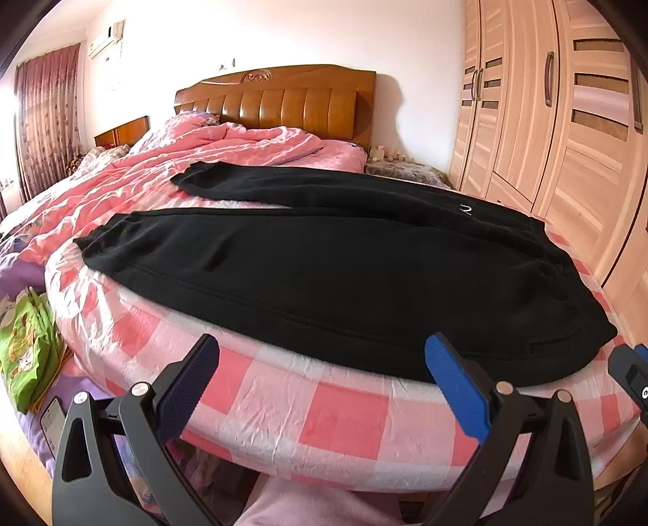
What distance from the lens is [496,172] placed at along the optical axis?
2.840ft

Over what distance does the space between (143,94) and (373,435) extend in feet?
10.628

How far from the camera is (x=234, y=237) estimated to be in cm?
33.0

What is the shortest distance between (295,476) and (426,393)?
120 mm

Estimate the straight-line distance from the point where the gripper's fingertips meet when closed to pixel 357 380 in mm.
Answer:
82

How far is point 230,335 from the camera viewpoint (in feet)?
0.699

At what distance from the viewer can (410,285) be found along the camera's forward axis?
260 millimetres

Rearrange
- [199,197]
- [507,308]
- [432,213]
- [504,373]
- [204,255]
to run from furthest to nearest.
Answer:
1. [199,197]
2. [432,213]
3. [204,255]
4. [507,308]
5. [504,373]

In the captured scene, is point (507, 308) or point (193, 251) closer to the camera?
point (507, 308)

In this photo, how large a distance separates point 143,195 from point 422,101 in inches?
71.19

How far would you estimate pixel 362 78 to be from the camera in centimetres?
135.9

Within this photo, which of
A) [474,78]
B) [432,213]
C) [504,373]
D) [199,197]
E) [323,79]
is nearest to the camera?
[504,373]

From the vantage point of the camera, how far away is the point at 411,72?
51.27 inches

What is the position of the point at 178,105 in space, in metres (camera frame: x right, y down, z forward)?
(-1.333, -1.499, 1.671)

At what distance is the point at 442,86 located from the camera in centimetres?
130.0

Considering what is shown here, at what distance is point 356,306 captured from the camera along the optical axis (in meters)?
0.239

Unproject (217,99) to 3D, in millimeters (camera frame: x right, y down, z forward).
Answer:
(-867, -1387, 1587)

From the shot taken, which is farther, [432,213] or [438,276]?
[432,213]

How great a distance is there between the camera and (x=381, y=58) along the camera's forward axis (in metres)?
1.290

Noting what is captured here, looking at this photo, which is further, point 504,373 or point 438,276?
point 438,276

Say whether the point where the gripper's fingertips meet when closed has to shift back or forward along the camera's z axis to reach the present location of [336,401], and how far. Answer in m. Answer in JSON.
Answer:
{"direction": "forward", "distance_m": 0.040}

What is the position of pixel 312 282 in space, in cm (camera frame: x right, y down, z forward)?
(-1.2, 1.5, 26.3)

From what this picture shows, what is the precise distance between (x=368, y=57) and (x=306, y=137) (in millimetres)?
863

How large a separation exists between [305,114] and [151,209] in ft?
4.811

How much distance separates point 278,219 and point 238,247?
0.279 ft

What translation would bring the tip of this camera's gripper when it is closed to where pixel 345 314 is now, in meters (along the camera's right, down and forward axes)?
(0.021, 0.008, 0.100)

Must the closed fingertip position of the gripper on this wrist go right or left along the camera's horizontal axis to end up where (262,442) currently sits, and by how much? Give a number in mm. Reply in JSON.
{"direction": "left", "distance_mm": 42}
